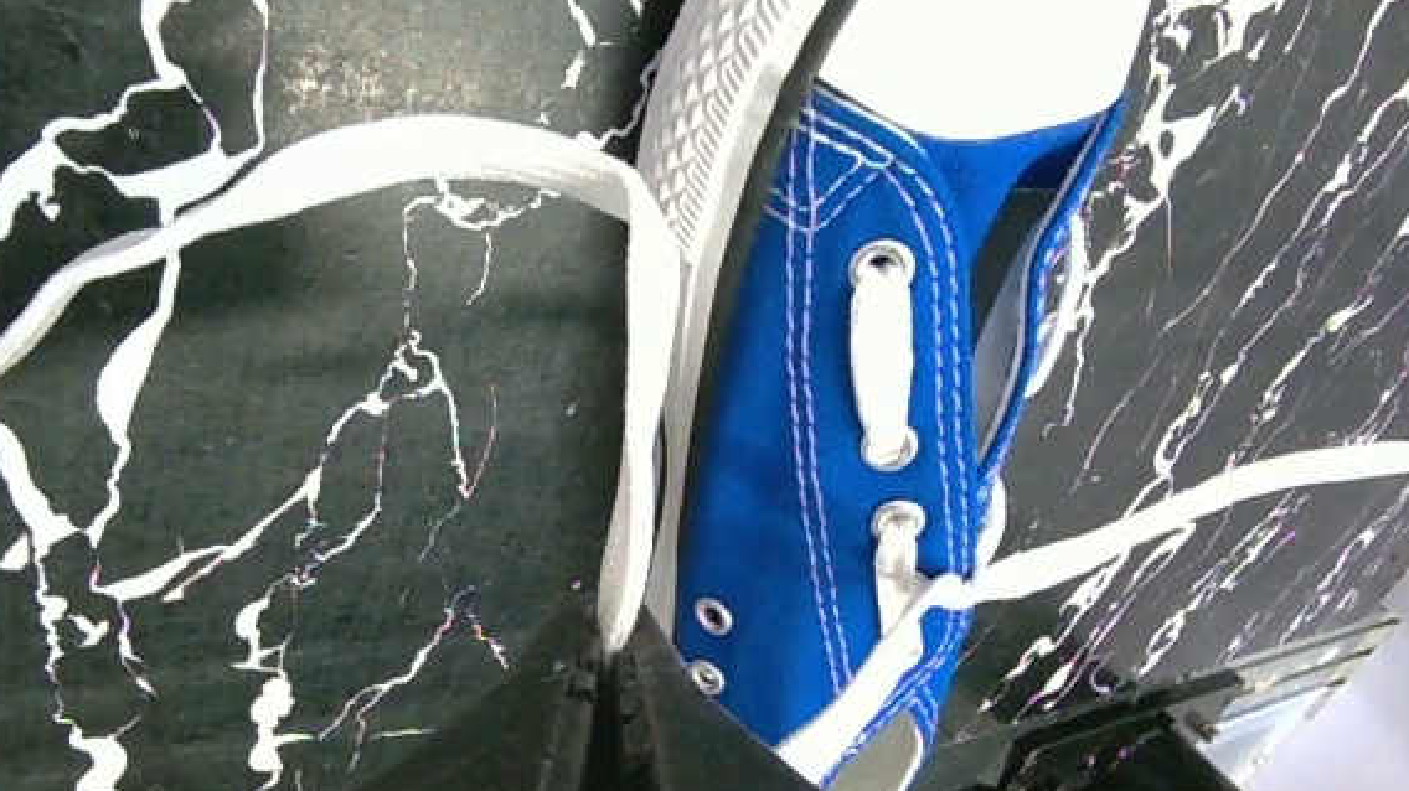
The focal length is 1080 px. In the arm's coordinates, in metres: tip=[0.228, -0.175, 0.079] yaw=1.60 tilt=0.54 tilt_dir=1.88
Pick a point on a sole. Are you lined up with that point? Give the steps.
Sole: at (733, 95)
Where the gripper would land: (428, 367)
Gap right in the image ≈ 0.043 m
Gap up in the image ≈ 0.050 m
Image right, in the arm's axes = (cos(yaw), sin(yaw)) = (cos(1.60), sin(1.60)) = (-0.029, 1.000)
Image up, in the arm's axes = (-sin(yaw), cos(yaw)) = (-1.000, -0.029)
Move = gap right · image right + gap up · image up = 0.043 · (-0.029, 1.000) + 0.050 · (-1.000, -0.029) = (-0.051, 0.042) m
New position = tip + move = (0.228, -0.175) + (-0.051, 0.042) = (0.177, -0.133) m
Distance to move = √((-0.051)² + 0.042²) = 0.066 m
Lined up (within 0.02 m)? 0.066 ≥ 0.02, so no
